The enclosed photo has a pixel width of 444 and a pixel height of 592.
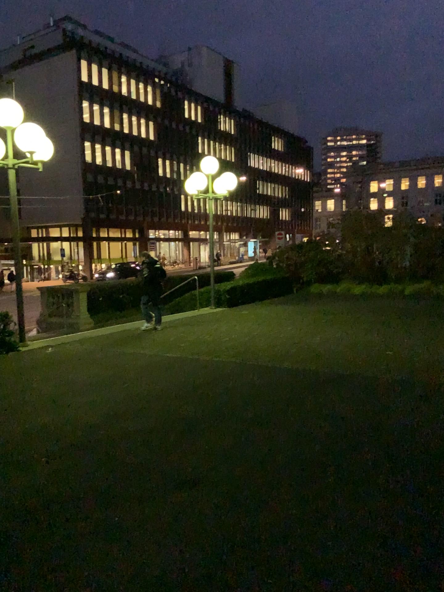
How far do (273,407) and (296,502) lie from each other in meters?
1.81

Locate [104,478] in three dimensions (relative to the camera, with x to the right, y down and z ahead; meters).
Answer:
(-0.83, 1.34, 3.48)

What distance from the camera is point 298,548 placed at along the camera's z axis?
262 centimetres

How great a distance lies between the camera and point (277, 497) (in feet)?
10.4

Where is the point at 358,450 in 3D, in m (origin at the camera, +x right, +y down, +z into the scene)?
(1.08, 1.26, 3.84)

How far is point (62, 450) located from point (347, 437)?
7.73ft

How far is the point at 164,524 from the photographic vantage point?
9.43 ft

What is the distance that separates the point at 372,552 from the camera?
2.56 meters

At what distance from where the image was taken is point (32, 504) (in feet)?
10.3

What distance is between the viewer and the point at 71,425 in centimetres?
459

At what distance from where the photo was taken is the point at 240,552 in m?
2.59

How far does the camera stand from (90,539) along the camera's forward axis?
2.76 metres

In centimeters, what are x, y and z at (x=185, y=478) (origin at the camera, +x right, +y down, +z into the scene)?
(-25, 133, 345)

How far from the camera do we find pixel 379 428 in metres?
4.30
